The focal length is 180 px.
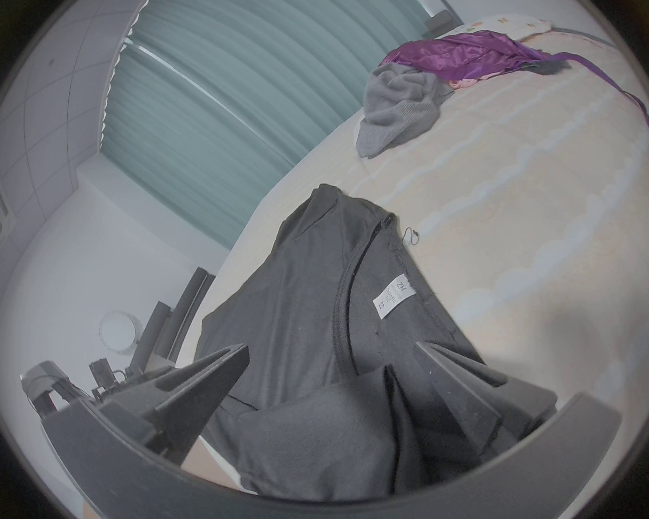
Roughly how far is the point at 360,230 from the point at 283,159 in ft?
5.266

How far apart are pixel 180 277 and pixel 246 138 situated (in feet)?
5.918

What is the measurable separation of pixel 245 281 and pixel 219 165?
5.779ft

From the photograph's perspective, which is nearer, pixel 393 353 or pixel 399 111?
pixel 393 353

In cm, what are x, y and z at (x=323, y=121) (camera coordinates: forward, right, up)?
(122.4, -1.0, 110.7)

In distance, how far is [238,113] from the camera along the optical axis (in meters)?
1.186

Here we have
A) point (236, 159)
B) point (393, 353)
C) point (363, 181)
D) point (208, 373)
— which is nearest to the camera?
point (208, 373)

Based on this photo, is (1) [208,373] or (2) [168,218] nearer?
(1) [208,373]

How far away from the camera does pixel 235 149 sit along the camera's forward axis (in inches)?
55.96

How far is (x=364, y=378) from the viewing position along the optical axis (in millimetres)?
99

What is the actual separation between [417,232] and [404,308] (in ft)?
0.231

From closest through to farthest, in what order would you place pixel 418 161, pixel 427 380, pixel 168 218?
pixel 427 380 < pixel 418 161 < pixel 168 218

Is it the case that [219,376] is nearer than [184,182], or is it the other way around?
[219,376]

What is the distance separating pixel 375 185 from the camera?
0.238m

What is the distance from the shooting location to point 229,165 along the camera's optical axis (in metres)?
1.538

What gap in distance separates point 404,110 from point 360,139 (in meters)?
0.113

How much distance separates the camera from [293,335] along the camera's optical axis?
0.603 feet

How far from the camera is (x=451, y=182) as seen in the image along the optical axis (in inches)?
5.65

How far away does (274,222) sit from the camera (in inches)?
21.45

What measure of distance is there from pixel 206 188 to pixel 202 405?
2285mm

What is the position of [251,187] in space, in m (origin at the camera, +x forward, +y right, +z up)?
(1.719, -0.754, 0.739)

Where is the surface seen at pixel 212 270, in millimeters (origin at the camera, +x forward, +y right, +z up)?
(2242, -1541, -148)

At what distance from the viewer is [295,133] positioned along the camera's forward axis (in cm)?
131.4
